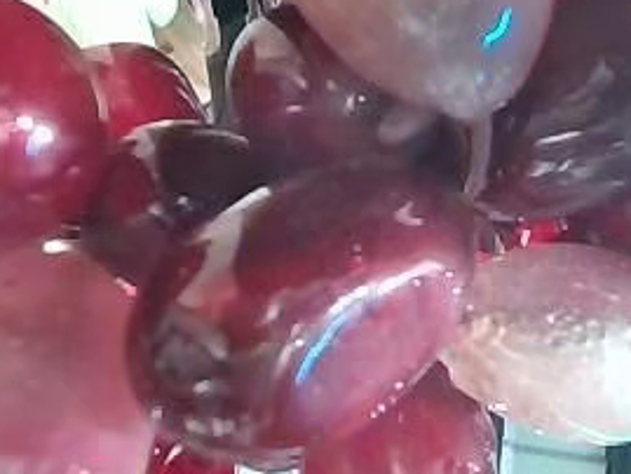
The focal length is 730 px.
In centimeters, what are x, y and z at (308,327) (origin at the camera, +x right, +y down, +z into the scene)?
(0.0, 0.8, 6.5)

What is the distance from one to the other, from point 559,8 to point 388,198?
27 millimetres

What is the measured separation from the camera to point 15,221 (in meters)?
0.08

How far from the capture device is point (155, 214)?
0.08 m

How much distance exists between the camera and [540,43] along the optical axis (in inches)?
2.58

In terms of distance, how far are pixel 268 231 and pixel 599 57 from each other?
3.7 cm

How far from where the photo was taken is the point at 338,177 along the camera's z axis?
0.07 metres

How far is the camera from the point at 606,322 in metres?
0.08

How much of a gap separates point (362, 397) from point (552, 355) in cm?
2.3

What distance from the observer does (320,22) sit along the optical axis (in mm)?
66

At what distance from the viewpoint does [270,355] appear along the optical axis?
6.4 centimetres

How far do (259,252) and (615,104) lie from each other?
0.123 ft

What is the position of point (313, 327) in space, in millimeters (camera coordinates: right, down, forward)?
(0, 8, 65)

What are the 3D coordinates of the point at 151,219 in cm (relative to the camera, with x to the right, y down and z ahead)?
(-1.8, -0.2, 8.4)

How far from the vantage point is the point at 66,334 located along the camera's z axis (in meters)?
0.08

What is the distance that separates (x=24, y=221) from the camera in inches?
3.20

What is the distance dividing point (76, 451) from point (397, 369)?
0.03m
